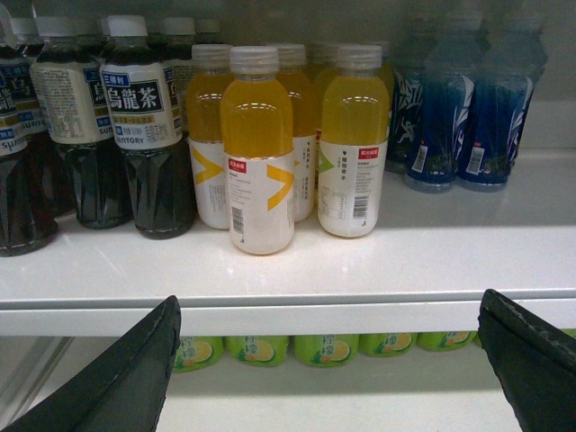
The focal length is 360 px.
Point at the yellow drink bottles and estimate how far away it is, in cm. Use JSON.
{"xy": [259, 153], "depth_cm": 30.1}
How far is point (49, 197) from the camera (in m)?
0.395
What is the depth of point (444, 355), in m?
0.544
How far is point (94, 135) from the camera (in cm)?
35.2
